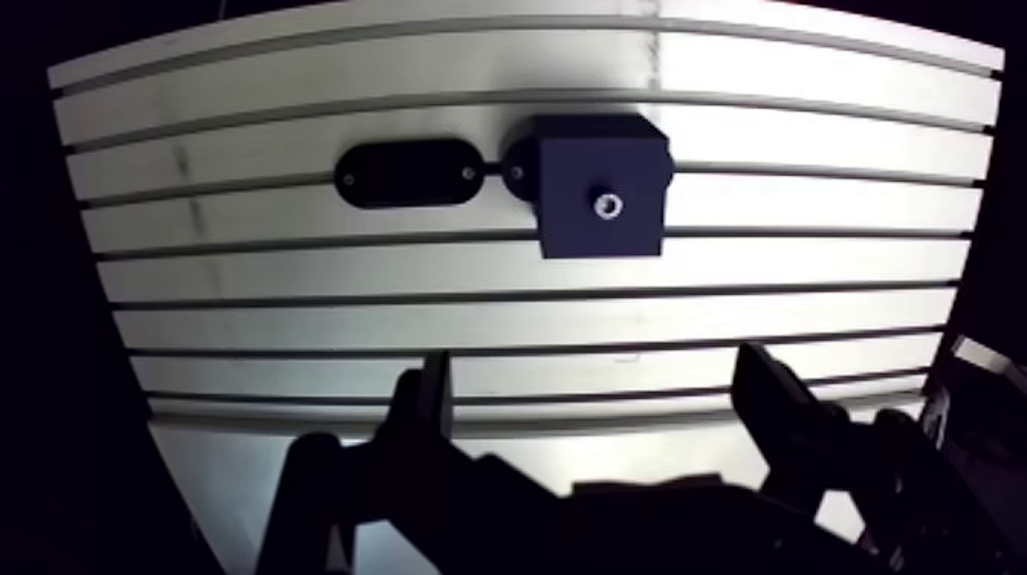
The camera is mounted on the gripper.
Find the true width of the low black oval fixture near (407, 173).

From the image, the width of the low black oval fixture near (407, 173) is estimated at 4.6 cm.

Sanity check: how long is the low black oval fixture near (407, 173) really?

The actual length of the low black oval fixture near (407, 173) is close to 10.7 cm.

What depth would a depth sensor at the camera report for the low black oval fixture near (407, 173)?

Seen from the camera, the low black oval fixture near (407, 173) lies at a depth of 38.5 cm.

